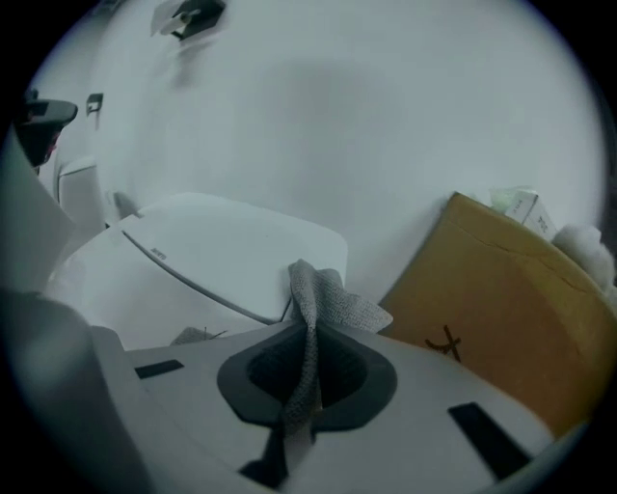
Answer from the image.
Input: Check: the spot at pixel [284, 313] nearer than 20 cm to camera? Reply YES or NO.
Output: YES
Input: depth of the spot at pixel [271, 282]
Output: I'd say 14.6 cm.
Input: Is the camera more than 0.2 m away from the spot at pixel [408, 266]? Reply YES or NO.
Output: YES
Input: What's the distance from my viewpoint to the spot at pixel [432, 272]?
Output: About 28.0 cm from the camera.
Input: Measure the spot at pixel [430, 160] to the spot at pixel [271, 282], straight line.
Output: That's roughly 39.1 cm.
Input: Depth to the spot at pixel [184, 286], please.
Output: The spot at pixel [184, 286] sits about 11.5 cm away.
